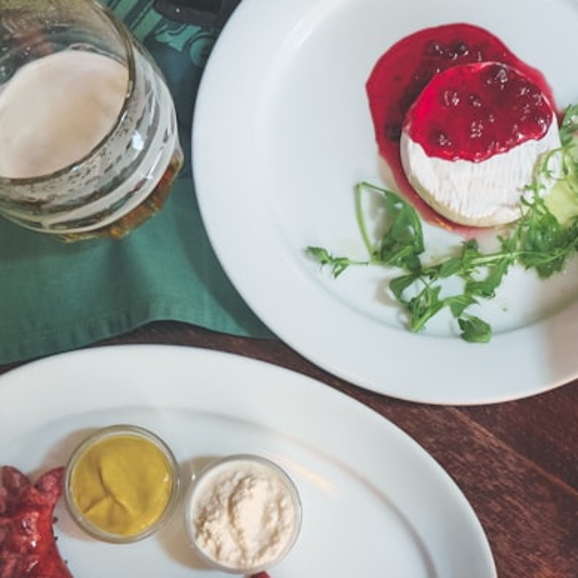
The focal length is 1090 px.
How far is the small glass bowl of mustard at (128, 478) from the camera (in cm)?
53.7
